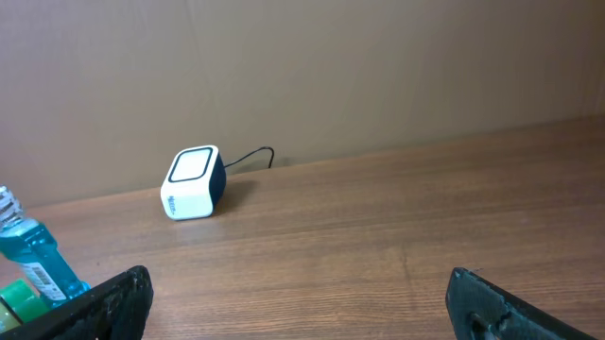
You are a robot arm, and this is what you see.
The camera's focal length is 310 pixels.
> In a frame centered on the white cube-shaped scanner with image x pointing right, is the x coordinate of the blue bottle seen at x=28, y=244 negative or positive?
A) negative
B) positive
A
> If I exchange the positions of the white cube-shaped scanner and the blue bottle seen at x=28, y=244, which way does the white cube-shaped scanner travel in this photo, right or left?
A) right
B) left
B
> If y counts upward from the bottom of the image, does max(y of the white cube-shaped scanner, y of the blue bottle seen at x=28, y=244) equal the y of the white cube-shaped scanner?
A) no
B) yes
B
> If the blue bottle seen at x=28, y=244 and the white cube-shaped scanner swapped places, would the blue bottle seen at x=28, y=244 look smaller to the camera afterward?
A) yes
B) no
A
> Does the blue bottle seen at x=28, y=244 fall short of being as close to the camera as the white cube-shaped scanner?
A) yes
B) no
B
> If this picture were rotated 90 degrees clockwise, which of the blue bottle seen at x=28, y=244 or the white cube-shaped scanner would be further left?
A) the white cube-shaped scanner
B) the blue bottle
B
